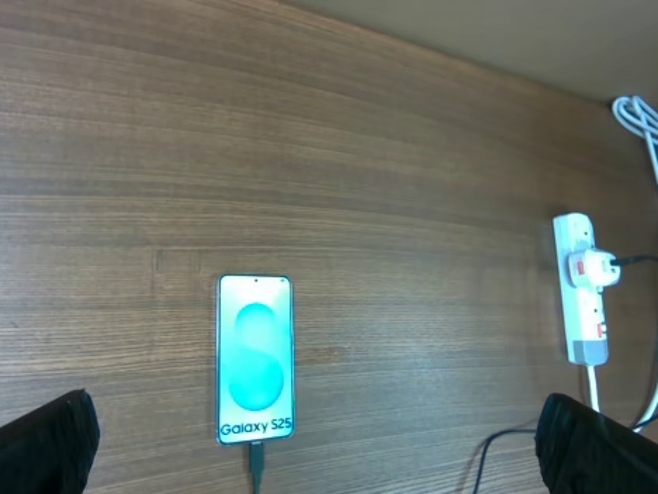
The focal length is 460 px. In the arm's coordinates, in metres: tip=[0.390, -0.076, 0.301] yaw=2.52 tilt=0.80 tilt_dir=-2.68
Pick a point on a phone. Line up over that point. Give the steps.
Phone: pixel (256, 344)
Going straight down, the gripper lands at: (152, 372)
Gap right in the image ≈ 0.086 m
Gap up in the image ≈ 0.025 m
Image right, in the arm's axes = (cos(yaw), sin(yaw)) = (cos(2.52), sin(2.52)) = (-0.813, 0.582)
Image up, in the arm's axes = (-sin(yaw), cos(yaw)) = (-0.582, -0.813)
Move = gap right × image right + gap up × image up = 0.086 × (-0.813, 0.582) + 0.025 × (-0.582, -0.813) = (-0.084, 0.030) m
New position = tip + move = (0.390, -0.076) + (-0.084, 0.030) = (0.306, -0.046) m
Length of the move = √((-0.084)² + 0.030²) = 0.089 m
Lined up to begin with (within 0.02 m)? 0.089 ≥ 0.02, so no
